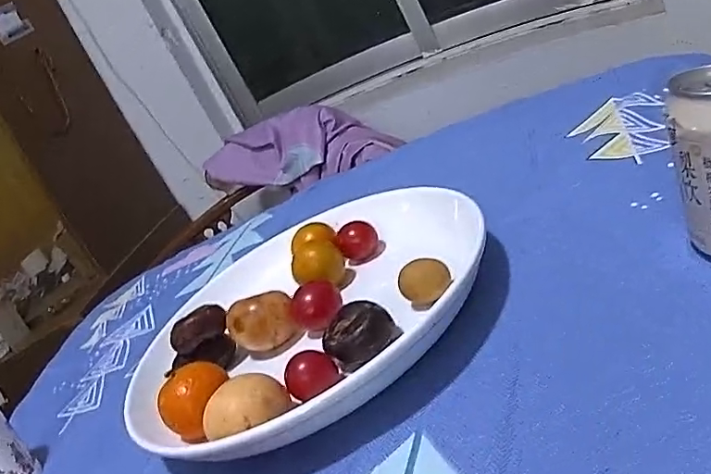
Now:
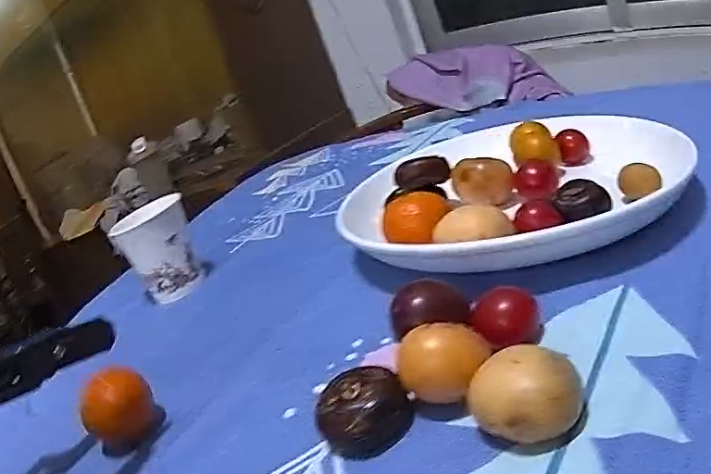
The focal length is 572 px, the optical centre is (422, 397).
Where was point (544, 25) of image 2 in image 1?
[354, 69]
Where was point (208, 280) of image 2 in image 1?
[43, 473]
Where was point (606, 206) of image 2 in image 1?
[386, 335]
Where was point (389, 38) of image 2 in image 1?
[202, 124]
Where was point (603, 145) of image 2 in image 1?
[391, 230]
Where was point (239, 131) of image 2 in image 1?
[76, 258]
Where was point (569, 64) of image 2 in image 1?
[383, 104]
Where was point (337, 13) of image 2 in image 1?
[147, 110]
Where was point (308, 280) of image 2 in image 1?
[121, 471]
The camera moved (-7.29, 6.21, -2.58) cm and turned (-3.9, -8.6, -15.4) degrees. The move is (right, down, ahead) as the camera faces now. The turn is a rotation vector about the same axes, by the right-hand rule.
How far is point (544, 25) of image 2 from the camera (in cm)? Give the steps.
Same point in image 1: (354, 69)
Lens distortion: too large to triangulate
Depth ≈ 129.4 cm
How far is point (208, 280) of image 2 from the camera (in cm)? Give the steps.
Same point in image 1: (43, 473)
Lens distortion: too large to triangulate
Depth ≈ 49.0 cm
